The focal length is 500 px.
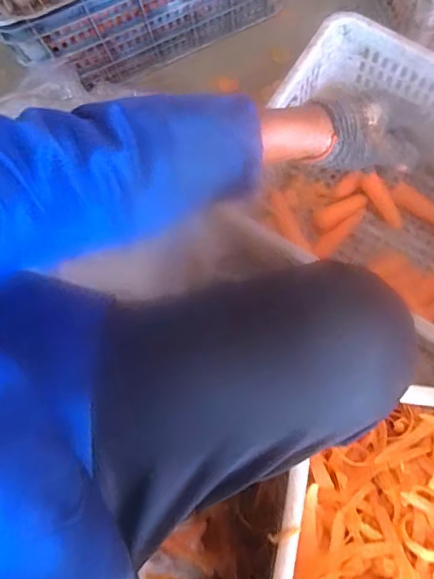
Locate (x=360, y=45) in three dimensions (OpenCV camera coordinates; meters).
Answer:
(0.219, -0.374, 0.685)

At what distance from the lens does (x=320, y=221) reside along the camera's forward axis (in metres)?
0.89

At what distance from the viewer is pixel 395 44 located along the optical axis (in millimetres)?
639

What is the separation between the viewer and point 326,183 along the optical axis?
0.90 meters

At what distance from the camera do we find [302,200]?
2.927 ft

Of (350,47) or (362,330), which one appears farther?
(350,47)

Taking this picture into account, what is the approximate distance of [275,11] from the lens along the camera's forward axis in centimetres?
96.8

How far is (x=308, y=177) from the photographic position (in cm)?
89.1

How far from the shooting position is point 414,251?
0.85 metres

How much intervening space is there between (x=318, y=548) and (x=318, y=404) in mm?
299

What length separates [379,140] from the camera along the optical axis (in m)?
0.43

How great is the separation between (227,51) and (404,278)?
59.6 centimetres

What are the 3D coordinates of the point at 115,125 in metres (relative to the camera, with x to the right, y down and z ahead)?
(-0.076, -0.133, 0.396)

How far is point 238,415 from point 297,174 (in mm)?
596

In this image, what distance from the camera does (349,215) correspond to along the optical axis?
2.880ft

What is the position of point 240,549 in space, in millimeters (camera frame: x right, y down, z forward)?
(47, 372, 806)

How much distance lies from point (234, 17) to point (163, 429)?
82.5 centimetres

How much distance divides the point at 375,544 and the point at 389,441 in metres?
0.12

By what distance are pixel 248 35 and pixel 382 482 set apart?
867 mm
